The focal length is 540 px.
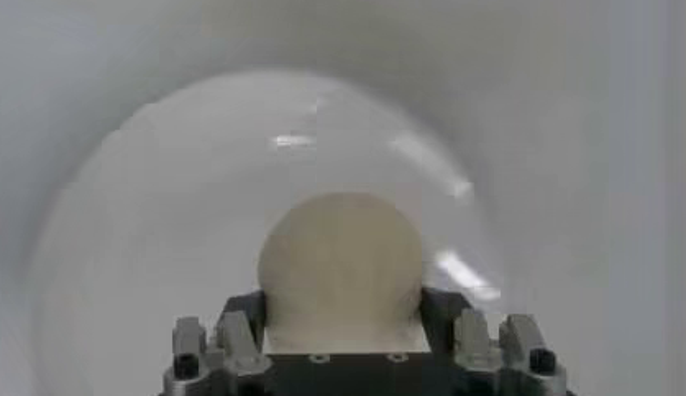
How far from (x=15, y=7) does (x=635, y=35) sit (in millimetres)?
483

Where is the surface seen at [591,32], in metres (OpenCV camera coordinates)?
(0.209, -0.140, 0.458)

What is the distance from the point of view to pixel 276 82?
13.84 inches

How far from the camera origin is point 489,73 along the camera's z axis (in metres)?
0.43

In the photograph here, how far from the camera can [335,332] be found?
0.724ft

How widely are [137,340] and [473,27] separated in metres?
0.34

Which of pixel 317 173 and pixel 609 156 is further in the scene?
pixel 609 156

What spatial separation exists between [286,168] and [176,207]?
0.08 metres

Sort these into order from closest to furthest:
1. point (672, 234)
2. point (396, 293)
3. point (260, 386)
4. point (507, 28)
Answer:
point (260, 386)
point (396, 293)
point (507, 28)
point (672, 234)

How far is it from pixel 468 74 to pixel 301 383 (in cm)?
32.7

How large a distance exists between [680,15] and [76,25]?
19.56 inches

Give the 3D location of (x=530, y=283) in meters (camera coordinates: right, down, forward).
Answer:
(0.149, 0.068, 0.439)

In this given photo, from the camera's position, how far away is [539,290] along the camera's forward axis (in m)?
0.44

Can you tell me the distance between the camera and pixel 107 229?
331 mm

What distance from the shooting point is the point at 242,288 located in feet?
1.20

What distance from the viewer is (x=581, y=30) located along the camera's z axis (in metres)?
0.46

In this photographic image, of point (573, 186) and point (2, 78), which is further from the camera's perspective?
point (573, 186)

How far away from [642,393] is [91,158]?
1.562 ft

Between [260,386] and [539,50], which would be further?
[539,50]

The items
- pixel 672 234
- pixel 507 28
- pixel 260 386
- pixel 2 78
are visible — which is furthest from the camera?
pixel 672 234

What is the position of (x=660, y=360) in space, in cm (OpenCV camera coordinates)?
(27.4, 14.0, 48.1)

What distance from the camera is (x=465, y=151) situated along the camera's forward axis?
16.61 inches

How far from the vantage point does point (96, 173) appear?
0.32 meters
